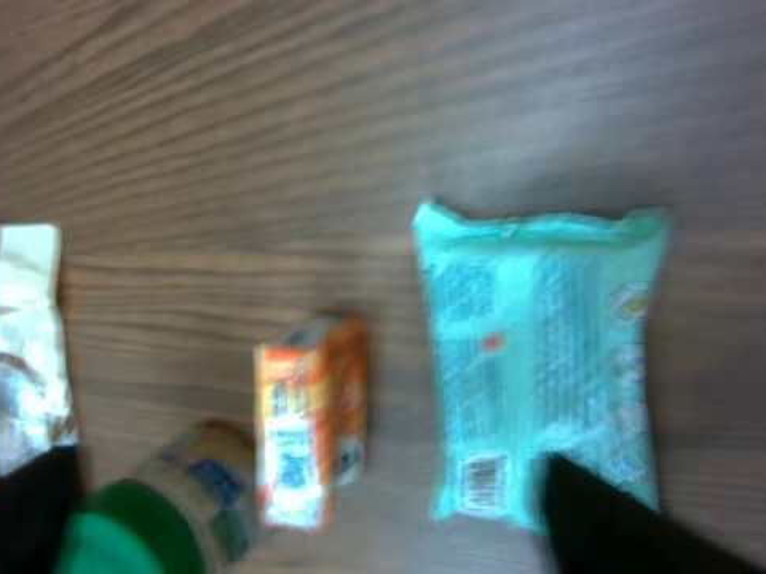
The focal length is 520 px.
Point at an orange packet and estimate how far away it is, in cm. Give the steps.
Position in the image: (310, 365)
Edge pixels: (311, 321), (311, 530)
Size in pixels = 530 - 321 = 209 px
Real size ≈ 7.9 cm
Depth = focal length × real size / size in pixels = 520 × 7.9 / 209 = 19.7 cm
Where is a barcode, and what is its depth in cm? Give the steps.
Position in the image: (484, 469)
Edge pixels: (463, 486), (505, 486)
Size in pixels = 505 - 463 = 42 px
Real size ≈ 1.5 cm
Depth = focal length × real size / size in pixels = 520 × 1.5 / 42 = 18.6 cm
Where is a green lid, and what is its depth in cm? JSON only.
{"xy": [130, 534], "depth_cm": 19.3}
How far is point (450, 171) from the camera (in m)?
0.198
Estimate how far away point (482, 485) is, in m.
0.193
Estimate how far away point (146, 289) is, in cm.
27.4
